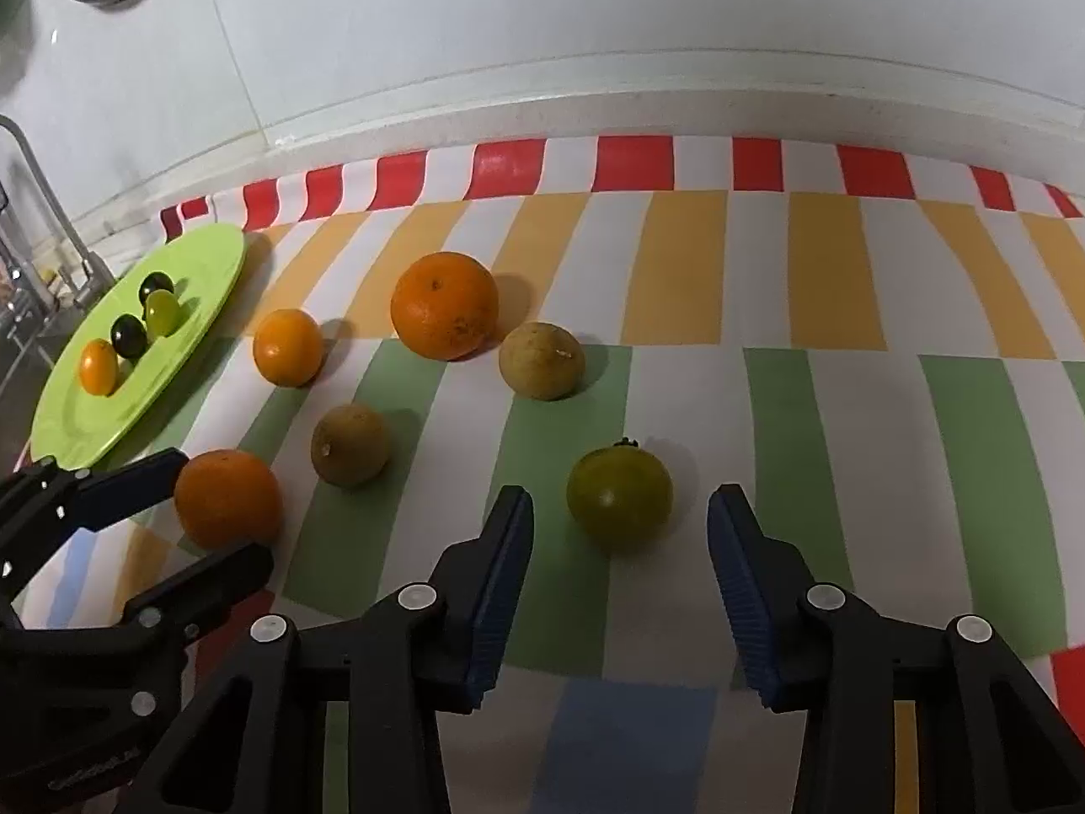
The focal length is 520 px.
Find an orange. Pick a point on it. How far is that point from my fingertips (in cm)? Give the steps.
Where the fingertips would meet: pixel (625, 502), depth ≈ 12.9 cm
Orange: pixel (446, 302), depth ≈ 17.4 cm
Forward = object depth − fingertip depth = 17.4 − 12.9 = 4.5 cm
Right of the fingertips ≈ -6.2 cm
Down from the fingertips ≈ -5.6 cm
Straight-line distance = √(forward² + right² + down²) = √(4.5² + (-6.2)² + (-5.6)²) = 9.5 cm
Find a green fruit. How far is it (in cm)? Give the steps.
Position in the image: (619, 488)
Edges: (586, 455), (655, 533)
Span in the image = √((655 − 586)² + (533 − 455)²) = 104 px
Real span ≈ 2.7 cm
Distance = focal length × real span / span in the image = 520 × 2.7 / 104 = 13.5 cm
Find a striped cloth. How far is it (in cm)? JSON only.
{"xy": [890, 344], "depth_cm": 17.7}
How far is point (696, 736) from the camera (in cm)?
10.2
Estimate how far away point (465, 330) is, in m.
0.179
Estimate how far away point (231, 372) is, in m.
0.206
